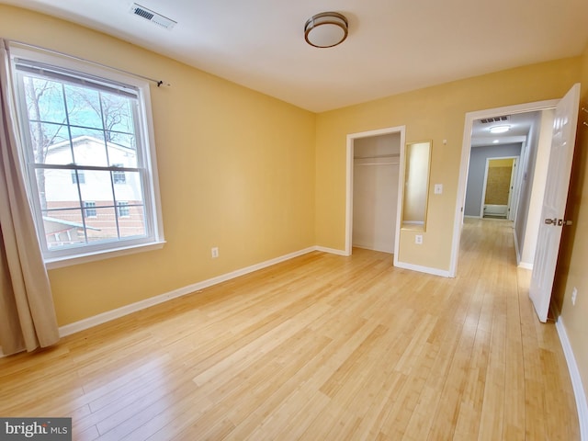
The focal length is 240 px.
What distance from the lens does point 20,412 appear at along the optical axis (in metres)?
1.34

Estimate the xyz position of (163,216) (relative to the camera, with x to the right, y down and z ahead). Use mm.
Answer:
(-1397, -44, 2527)

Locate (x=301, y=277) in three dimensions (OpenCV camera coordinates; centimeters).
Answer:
(11, 80, 332)

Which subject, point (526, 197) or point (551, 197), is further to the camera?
point (526, 197)

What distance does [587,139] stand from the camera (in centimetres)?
198

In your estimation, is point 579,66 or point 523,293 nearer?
point 579,66

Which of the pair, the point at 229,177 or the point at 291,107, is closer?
the point at 229,177

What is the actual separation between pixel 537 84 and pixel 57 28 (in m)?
4.48

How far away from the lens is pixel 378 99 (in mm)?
3568

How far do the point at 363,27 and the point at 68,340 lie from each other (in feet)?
11.7

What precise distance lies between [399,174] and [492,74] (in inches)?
60.5

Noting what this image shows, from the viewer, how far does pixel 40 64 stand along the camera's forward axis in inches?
70.6

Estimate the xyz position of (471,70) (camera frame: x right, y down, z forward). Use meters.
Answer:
(2.04, -1.72, 2.69)

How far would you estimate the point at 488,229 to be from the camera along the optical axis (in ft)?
21.2

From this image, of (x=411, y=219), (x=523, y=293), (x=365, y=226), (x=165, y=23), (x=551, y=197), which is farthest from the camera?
(x=365, y=226)

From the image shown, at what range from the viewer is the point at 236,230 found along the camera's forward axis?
3260 mm

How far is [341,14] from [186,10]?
3.81 feet

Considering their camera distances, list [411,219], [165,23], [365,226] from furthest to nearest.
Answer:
[365,226] > [411,219] > [165,23]

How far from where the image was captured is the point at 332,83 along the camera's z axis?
9.89ft

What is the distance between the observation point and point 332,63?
2533 millimetres

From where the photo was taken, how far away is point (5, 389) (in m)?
1.49

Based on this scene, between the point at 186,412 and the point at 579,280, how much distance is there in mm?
2897

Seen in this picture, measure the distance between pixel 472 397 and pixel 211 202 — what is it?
290 cm
